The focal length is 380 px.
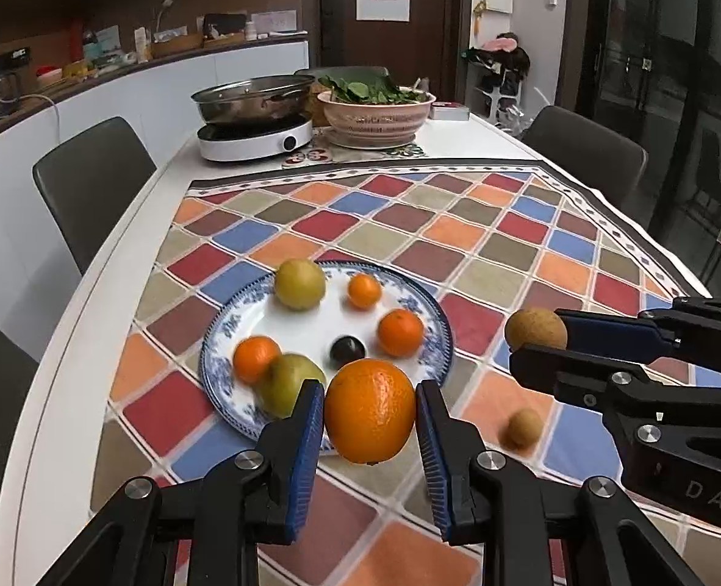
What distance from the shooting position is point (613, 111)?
133.1 cm

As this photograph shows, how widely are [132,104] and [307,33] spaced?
96.4cm

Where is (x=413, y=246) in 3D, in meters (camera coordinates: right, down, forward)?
(0.064, -0.056, 0.443)

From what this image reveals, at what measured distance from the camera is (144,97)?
1.433 meters

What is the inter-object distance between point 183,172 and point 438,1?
2064mm

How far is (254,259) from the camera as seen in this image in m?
0.426

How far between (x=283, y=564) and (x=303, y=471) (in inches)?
6.47

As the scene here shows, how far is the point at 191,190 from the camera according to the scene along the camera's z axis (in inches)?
23.36

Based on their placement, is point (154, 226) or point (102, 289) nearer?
point (102, 289)

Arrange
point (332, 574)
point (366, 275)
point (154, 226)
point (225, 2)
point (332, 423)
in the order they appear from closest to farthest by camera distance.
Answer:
point (332, 423)
point (332, 574)
point (366, 275)
point (154, 226)
point (225, 2)

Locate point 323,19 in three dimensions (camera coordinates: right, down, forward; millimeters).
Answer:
(-225, -1594, 1755)

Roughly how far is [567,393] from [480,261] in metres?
0.321

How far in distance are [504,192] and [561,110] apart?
0.418 metres

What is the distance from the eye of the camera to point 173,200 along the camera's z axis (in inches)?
22.37

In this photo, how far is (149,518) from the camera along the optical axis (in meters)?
0.055

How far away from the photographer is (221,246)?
0.453 metres

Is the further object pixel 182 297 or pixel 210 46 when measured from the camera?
pixel 210 46

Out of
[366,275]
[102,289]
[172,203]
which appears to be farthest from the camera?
[172,203]

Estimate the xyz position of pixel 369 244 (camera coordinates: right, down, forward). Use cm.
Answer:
(1.0, -5.8, 44.6)

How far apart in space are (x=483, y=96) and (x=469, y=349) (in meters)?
2.102

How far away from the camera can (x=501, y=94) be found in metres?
1.788

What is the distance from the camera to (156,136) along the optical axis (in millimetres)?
1578

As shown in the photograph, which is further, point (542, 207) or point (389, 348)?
point (542, 207)
